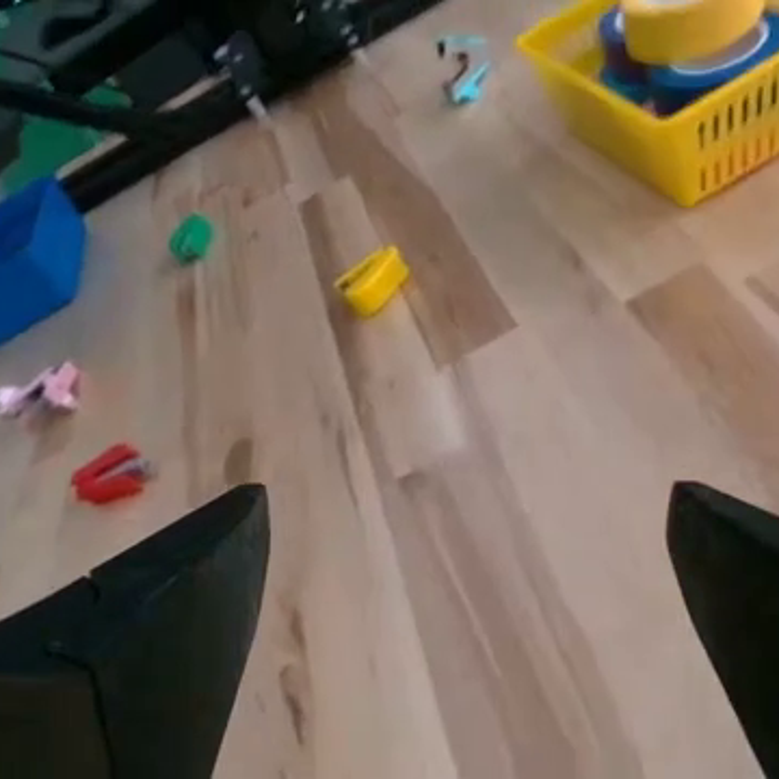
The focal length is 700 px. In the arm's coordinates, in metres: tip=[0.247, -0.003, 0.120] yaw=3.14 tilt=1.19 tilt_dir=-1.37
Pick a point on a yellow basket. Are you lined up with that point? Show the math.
Yellow basket: pixel (725, 117)
Spot straight below the gripper: (662, 759)
Offset right in the picture ≈ 0.093 m
Offset up in the picture ≈ 0.225 m
Picture right, in the arm's axes = (cos(yaw), sin(yaw)) = (cos(3.14), sin(3.14)) = (-1.000, 0.002)
Picture up, in the arm's axes = (-sin(yaw), cos(yaw)) = (-0.002, -1.000)
Move = offset right × picture right + offset up × picture up = 0.093 × (-1.000, 0.002) + 0.225 × (-0.002, -1.000) = (-0.093, -0.225) m
Target = tip + move = (0.247, -0.003) + (-0.093, -0.225) = (0.154, -0.228) m
Distance to move = √((-0.093)² + (-0.225)²) = 0.243 m
Lined up (within 0.02 m)? 0.243 ≥ 0.02, so no
